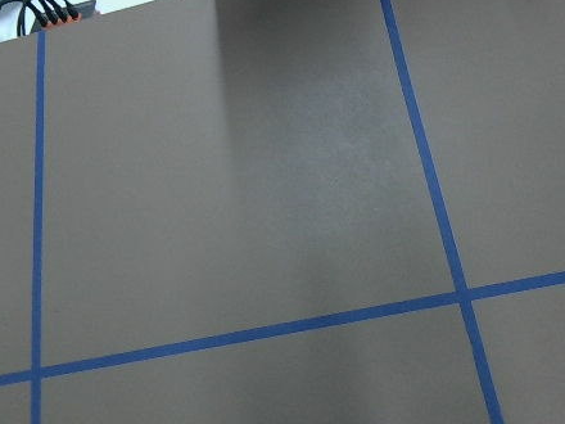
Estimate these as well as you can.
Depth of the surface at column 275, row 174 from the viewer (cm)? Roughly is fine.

Around 58 centimeters.

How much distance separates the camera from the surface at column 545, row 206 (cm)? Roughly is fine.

52 centimeters or so.

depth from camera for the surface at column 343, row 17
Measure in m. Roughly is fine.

The camera is 0.62 meters from the surface at column 343, row 17.

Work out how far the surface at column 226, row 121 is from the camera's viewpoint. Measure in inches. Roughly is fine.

It's 24 inches away.

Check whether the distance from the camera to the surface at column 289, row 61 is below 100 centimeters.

Yes

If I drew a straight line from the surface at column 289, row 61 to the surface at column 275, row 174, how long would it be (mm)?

About 128 millimeters, straight-line.

